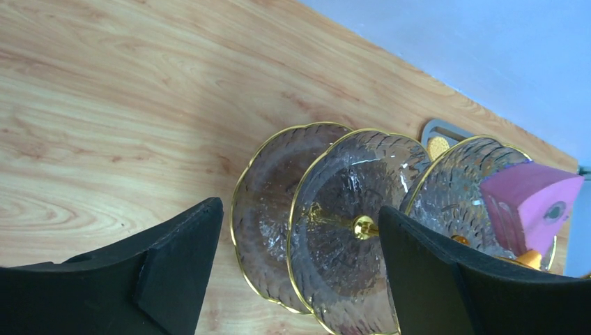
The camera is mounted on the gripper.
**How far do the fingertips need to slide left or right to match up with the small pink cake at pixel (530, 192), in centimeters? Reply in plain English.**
The side-to-side move that centers the gripper on the small pink cake at pixel (530, 192) is 13.5 cm right.

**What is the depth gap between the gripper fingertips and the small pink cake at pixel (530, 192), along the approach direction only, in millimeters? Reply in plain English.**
Moving straight along its axis, the tool tip reaches the level of the small pink cake at pixel (530, 192) after 23 mm.

